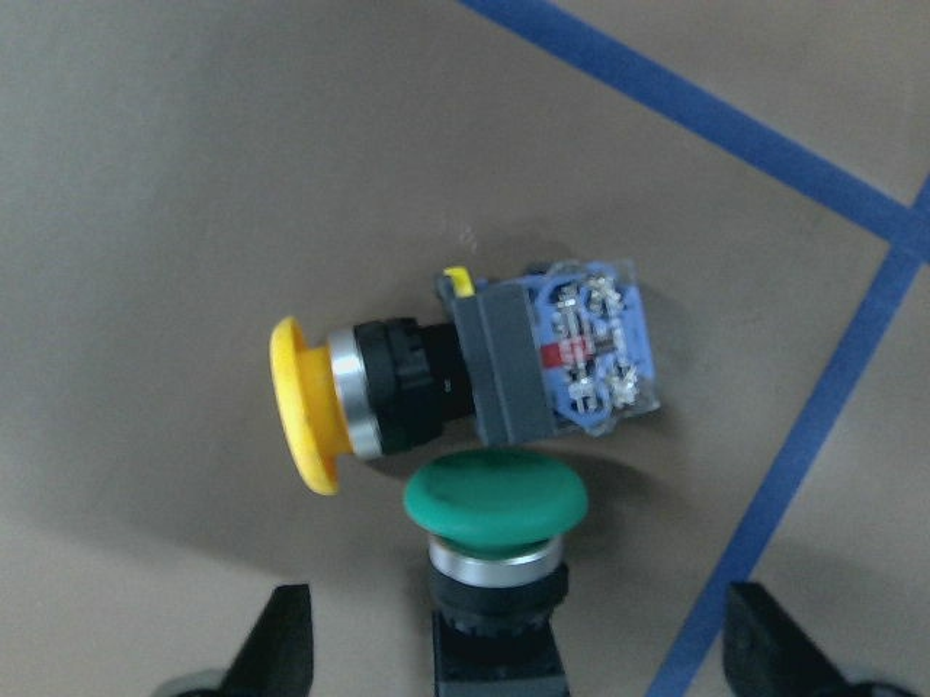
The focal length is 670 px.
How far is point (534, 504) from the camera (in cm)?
13.4
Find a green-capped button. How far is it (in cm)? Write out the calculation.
Pixel: (483, 500)
Opposite edges: (406, 500), (586, 500)
Apparent size = 586 - 406 = 180 px
Actual size ≈ 3.7 cm
Distance from the camera = focal length · actual size / apparent size = 670 · 3.7 / 180 = 13.8 cm
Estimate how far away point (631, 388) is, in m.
0.141
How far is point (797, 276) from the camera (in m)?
0.169
